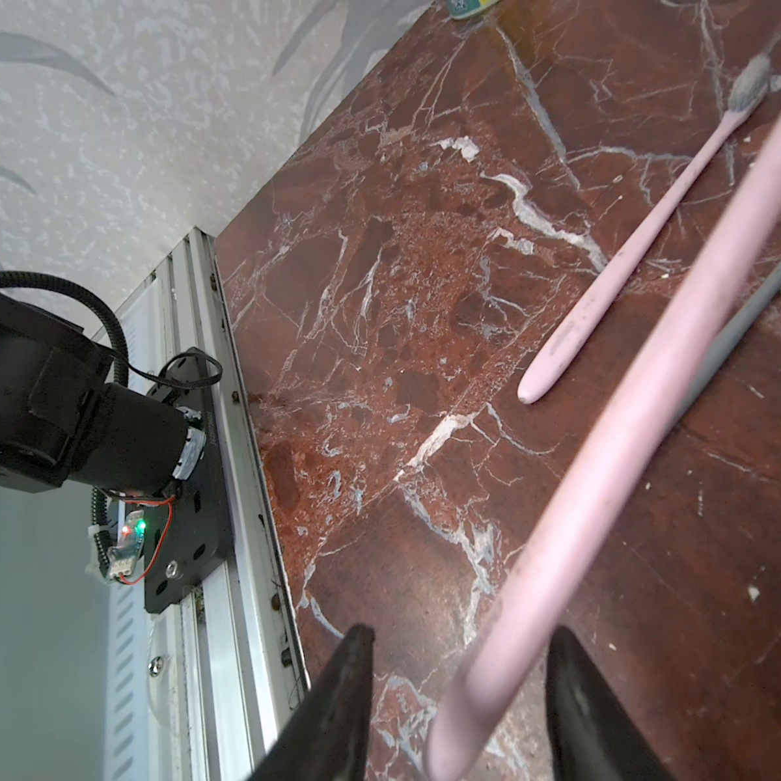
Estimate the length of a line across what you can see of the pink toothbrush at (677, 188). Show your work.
Real span ≈ 18.5 cm
Endpoints: (522, 402), (769, 62)
Span in pixels = √((769 - 522)² + (402 - 62)²) = 420 px
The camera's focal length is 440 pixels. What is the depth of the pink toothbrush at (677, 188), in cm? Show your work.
Distance = focal length × real span / span in pixels = 440 × 18.5 / 420 = 19.4 cm
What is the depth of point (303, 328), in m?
0.33
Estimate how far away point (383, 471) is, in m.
0.24
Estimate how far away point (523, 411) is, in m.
0.21
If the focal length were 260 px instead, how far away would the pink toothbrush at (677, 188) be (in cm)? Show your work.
Distance = focal length × real span / span in pixels = 260 × 18.5 / 420 = 11.5 cm
